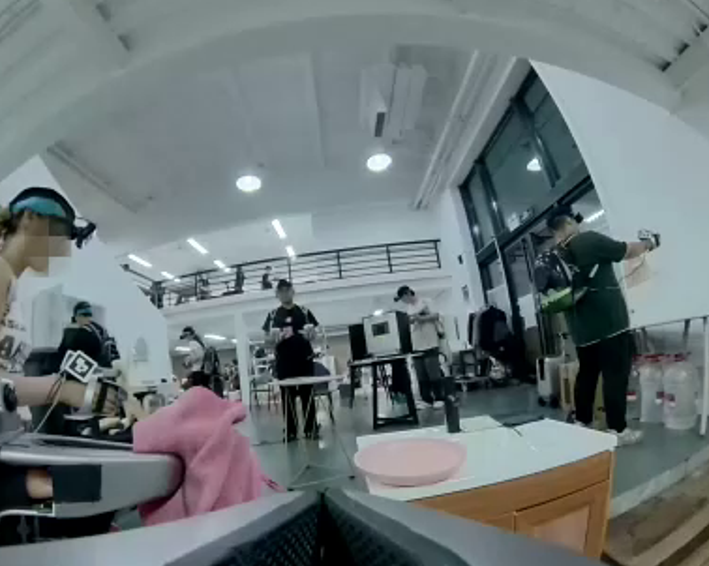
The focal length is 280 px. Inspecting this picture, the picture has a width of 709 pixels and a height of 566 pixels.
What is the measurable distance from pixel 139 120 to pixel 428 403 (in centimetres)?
637.2

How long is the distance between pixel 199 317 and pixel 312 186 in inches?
150.51

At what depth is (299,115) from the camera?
4.764 meters

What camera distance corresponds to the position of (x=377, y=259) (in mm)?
6526

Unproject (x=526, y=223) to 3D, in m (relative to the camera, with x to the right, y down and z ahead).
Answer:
(2.715, -1.027, 4.352)

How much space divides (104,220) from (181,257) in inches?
81.48

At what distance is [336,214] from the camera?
22.281ft

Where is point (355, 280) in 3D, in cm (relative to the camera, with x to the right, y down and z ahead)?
(2.4, -6.6, 626.5)

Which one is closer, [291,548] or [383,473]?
[291,548]

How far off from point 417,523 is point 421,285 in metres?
6.474

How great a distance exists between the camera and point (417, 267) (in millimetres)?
6547

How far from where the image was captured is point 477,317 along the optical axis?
4.934 m

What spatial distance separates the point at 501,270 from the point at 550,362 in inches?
105.54

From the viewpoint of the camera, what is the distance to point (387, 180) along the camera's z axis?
22.063ft

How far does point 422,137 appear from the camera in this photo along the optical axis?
5.665 m

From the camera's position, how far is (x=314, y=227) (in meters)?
6.628

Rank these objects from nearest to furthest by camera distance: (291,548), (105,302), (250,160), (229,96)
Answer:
(291,548)
(105,302)
(229,96)
(250,160)

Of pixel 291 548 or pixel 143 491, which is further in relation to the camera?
pixel 143 491

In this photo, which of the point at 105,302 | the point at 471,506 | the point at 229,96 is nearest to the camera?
the point at 471,506

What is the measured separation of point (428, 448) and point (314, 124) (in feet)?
18.145

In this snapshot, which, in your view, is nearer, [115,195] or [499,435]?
[499,435]

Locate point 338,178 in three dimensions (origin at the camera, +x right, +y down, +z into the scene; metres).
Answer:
(-0.327, -2.339, 6.434)

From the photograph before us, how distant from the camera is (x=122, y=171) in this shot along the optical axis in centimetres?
461.4
